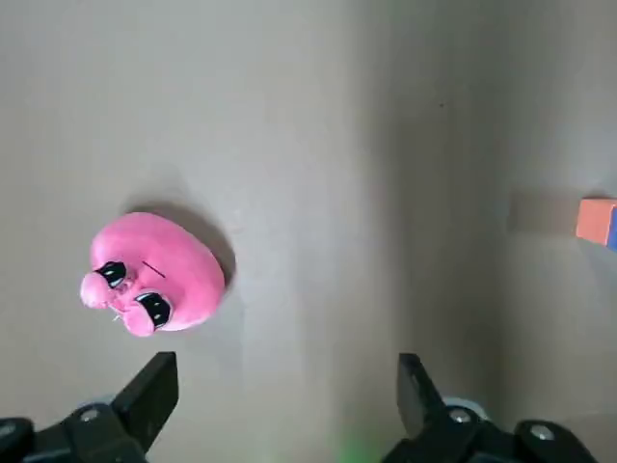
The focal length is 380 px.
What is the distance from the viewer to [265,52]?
0.537 meters

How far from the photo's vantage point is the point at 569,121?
0.555 m

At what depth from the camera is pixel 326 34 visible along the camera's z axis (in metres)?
0.531

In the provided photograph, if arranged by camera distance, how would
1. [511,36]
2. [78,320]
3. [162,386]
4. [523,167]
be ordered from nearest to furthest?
[162,386] → [511,36] → [523,167] → [78,320]

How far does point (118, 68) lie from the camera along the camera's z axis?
54.4cm

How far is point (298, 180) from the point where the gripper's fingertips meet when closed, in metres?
0.446

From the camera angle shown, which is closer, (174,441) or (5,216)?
(5,216)

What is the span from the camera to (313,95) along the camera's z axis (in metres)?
0.551

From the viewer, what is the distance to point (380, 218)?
0.594 m

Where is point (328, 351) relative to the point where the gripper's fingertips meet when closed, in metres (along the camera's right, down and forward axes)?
(0.040, 0.148, 0.491)

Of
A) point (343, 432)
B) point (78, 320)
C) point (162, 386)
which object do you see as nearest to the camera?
point (162, 386)

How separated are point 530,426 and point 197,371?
25.57 inches

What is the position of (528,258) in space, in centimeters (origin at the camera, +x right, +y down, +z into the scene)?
(35.7, 3.6, 60.7)

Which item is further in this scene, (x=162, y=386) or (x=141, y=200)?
(x=141, y=200)

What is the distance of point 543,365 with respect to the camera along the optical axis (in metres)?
0.653

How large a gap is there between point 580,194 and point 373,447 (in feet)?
1.844

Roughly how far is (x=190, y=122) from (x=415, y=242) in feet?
1.302

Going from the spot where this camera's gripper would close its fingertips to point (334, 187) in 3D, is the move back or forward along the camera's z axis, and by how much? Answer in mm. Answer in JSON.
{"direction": "forward", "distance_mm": 426}

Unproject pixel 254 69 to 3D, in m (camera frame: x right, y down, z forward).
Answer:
(-0.082, -0.243, 0.543)

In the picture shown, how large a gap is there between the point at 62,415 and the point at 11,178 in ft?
1.418

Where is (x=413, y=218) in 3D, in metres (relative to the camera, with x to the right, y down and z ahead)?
(0.163, -0.029, 0.593)

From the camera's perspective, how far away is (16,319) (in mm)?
641

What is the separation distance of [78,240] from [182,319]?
24.5 centimetres

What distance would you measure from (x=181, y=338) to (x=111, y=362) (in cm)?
13.9

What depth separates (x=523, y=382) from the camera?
2.166 ft

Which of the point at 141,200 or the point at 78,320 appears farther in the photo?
the point at 78,320

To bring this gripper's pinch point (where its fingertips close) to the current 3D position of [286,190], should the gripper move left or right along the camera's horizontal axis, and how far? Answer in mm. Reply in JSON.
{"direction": "left", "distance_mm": 28}
